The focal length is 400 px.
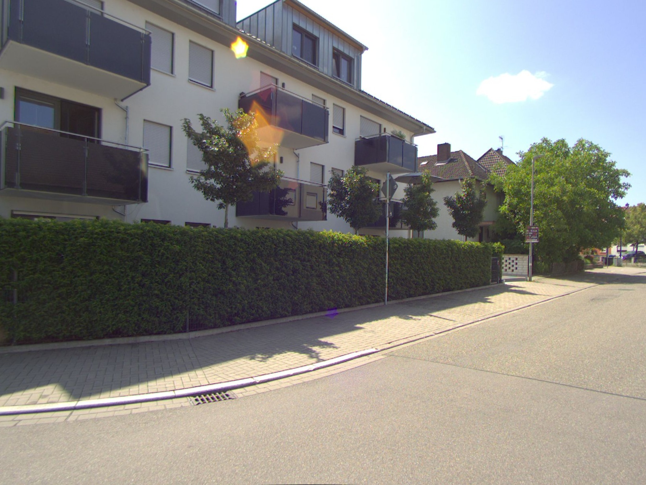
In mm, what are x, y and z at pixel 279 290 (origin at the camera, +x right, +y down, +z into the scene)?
(-954, 1011, 8677)

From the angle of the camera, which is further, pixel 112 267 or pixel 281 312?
pixel 281 312

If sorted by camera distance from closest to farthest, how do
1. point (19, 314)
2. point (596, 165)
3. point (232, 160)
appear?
point (19, 314) → point (232, 160) → point (596, 165)

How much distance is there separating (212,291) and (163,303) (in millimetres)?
1074

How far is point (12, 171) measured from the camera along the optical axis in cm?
763

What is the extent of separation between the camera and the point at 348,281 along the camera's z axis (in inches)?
409

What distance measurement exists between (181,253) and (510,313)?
26.8ft

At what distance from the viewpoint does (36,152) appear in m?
7.97

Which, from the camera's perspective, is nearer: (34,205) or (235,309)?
(235,309)

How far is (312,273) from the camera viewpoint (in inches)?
371

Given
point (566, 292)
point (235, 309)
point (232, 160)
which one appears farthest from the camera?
point (566, 292)

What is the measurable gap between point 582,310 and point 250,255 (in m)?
8.87

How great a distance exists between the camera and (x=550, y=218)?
980 inches

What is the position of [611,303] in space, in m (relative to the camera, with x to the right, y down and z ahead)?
(8.55, 1.74, 12.05)

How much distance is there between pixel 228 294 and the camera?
7623 millimetres

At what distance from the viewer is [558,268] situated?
93.1ft

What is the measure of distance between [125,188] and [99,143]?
7.08 feet

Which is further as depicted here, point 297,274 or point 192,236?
point 297,274

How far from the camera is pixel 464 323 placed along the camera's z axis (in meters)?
8.87

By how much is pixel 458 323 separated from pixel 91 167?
8.88m

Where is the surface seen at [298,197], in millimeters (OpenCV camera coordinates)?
(-843, -1508, 13693)

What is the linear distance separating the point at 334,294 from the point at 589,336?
206 inches

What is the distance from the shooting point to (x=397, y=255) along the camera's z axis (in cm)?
1239
